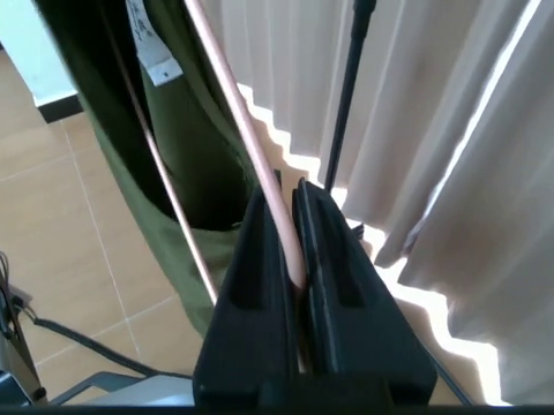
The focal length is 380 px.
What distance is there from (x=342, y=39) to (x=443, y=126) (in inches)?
11.09

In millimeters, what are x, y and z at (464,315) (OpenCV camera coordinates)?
(471, 272, 956)

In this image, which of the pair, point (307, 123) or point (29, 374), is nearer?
point (29, 374)

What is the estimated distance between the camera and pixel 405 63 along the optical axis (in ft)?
2.232

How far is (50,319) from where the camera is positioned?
3.736ft

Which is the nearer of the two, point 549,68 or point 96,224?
point 549,68

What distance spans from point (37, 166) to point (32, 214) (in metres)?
0.256

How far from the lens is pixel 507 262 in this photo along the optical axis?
0.778m

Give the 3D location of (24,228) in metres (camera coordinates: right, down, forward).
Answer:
(-0.940, 0.080, 1.350)

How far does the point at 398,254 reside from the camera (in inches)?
42.31

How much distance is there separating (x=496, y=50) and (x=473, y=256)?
435mm

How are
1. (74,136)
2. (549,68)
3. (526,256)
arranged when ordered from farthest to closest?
(74,136) > (526,256) > (549,68)

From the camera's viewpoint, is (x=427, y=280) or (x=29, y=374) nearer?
(x=29, y=374)

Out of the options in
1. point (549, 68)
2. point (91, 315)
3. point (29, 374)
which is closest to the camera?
point (29, 374)

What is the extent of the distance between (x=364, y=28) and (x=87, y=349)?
43.45 inches

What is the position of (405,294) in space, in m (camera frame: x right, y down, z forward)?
(0.360, 0.246, 1.064)

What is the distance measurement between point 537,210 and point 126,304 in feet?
3.573

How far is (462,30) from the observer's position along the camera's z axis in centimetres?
57.2

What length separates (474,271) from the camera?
86.4 cm

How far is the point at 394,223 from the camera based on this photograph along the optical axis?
991 mm

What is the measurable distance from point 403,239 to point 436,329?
0.252 metres

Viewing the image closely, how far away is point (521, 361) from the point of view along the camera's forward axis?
88.4cm

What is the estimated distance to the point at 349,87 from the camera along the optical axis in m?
0.711
